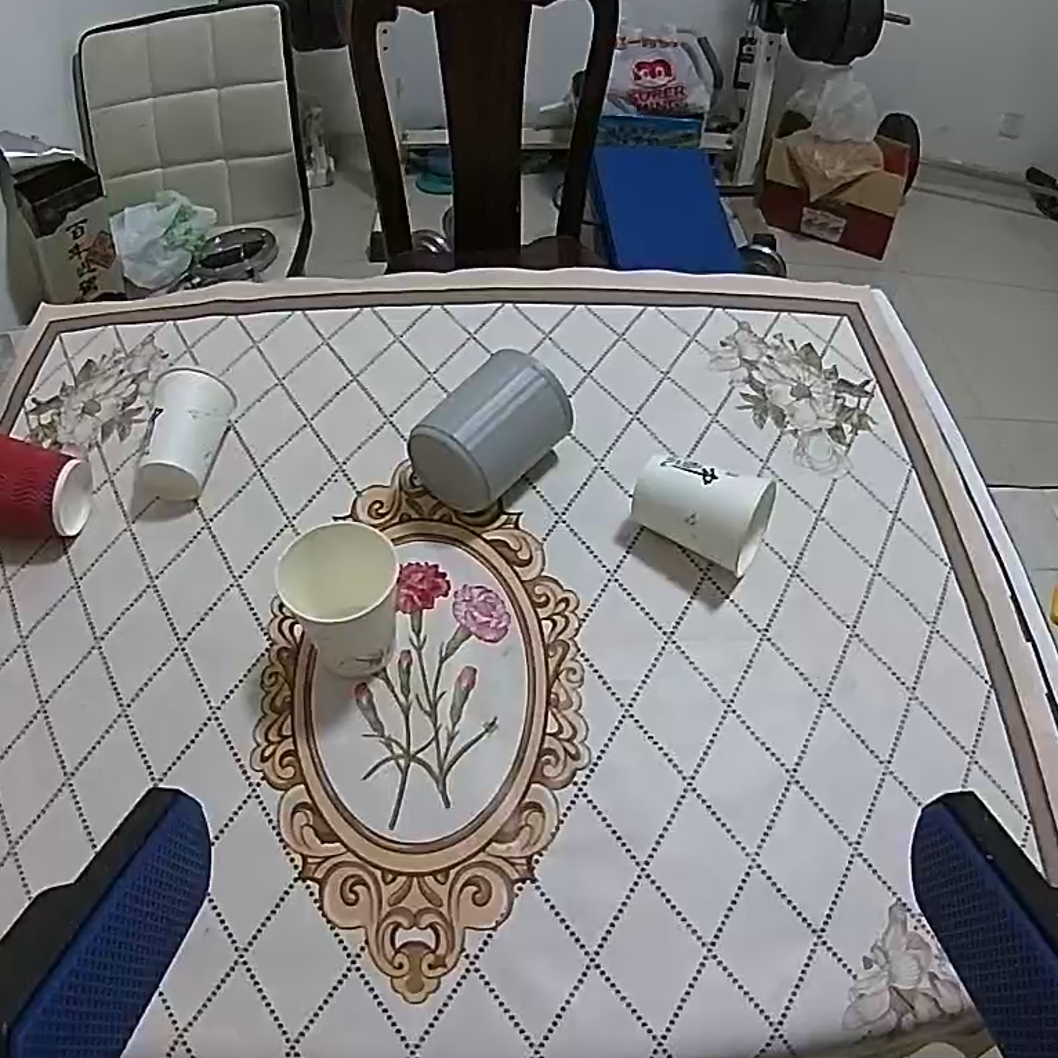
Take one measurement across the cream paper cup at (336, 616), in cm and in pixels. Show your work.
Actual span ~ 9.8 cm
Edge pixels: (336, 521), (336, 676)
Apparent span = 676 - 521 = 155 px
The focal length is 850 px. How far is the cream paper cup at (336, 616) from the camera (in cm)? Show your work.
Distance = focal length * actual span / apparent span = 850 * 9.8 / 155 = 53.7 cm
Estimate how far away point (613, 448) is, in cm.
68.4
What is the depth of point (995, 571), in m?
0.63
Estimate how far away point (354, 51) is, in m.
1.12
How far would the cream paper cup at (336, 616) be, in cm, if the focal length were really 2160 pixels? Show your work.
Distance = focal length * actual span / apparent span = 2160 * 9.8 / 155 = 136.6 cm
